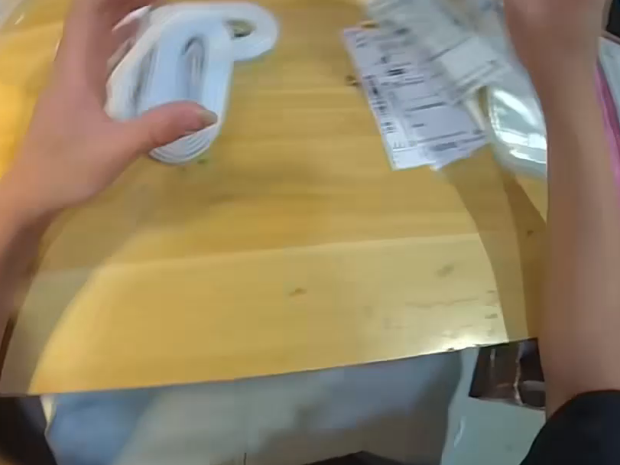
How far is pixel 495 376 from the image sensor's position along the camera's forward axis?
24.87 inches

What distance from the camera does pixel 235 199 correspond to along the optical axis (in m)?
0.336

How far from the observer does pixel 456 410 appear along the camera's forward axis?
1078mm

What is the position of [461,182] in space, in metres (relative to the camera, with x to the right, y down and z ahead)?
(0.122, -0.043, 0.366)

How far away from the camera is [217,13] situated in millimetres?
337

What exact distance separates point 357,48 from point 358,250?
170 mm

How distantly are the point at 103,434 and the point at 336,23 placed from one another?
44.1 cm

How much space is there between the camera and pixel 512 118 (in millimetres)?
371

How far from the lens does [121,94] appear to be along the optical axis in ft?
1.047

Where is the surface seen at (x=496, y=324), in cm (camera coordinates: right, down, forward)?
(15.4, 6.9, 35.8)

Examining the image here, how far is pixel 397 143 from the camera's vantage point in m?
0.364

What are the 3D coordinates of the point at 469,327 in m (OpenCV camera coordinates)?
(0.128, 0.071, 0.353)

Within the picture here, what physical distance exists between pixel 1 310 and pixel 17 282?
0.86 inches

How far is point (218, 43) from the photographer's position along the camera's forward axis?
32.8 cm

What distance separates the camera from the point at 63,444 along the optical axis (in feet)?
1.347
